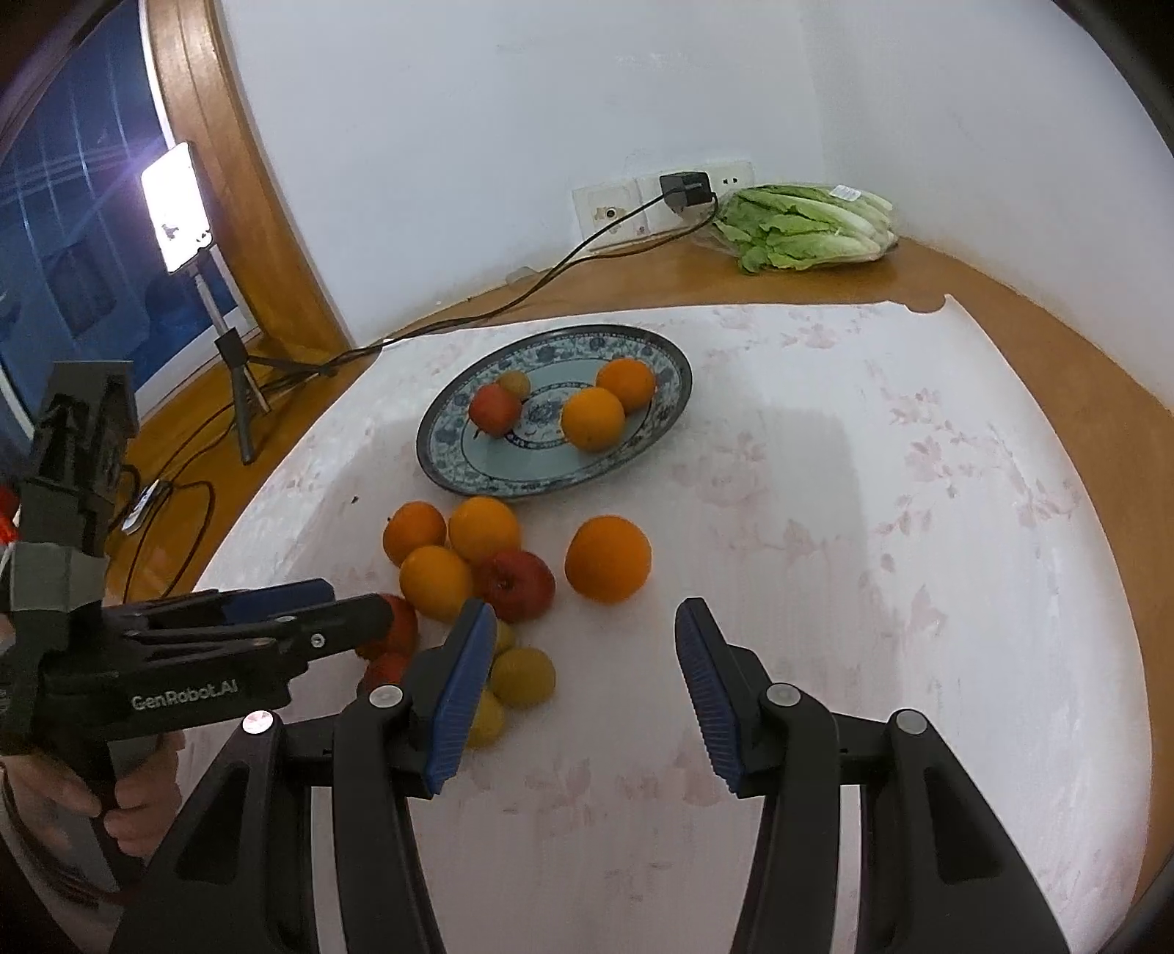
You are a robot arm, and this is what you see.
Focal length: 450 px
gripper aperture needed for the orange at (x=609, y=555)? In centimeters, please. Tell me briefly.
A grasp on the orange at (x=609, y=555) requires a jaw opening of about 3.3 centimeters.
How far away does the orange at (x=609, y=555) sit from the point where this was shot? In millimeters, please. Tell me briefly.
The distance from the camera to the orange at (x=609, y=555) is 170 millimeters.
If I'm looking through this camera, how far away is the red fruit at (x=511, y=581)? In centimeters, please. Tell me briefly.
The red fruit at (x=511, y=581) lies at roughly 17.4 centimeters from the camera.
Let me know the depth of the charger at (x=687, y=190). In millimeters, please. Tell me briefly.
The camera is separated from the charger at (x=687, y=190) by 440 millimeters.
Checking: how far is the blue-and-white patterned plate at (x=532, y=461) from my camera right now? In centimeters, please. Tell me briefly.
From the lens, the blue-and-white patterned plate at (x=532, y=461) is about 25.4 centimeters away.
